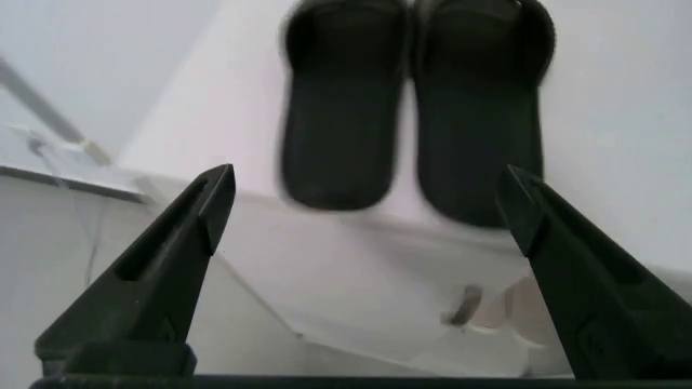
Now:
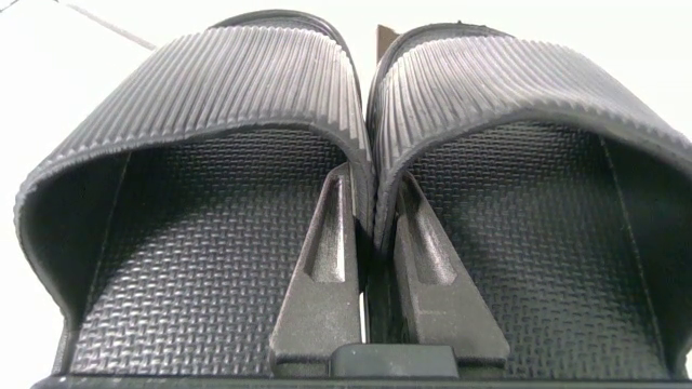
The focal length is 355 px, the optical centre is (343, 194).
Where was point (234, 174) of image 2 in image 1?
out of view
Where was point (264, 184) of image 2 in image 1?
out of view
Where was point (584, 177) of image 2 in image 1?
out of view
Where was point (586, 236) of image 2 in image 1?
out of view
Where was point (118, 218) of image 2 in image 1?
out of view
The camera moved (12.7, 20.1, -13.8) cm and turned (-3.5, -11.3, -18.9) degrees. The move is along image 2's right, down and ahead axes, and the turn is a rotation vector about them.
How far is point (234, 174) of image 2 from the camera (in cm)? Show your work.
In image 1: out of view, so can't triangulate
Depth by eye ≈ 16.7 cm
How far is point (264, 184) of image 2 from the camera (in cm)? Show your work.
In image 1: out of view, so can't triangulate
Depth by eye ≈ 16.5 cm
